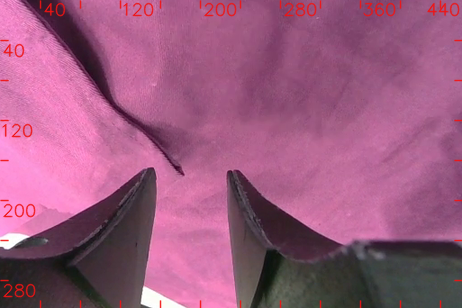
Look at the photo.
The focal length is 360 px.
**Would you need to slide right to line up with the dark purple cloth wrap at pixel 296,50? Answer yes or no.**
Yes

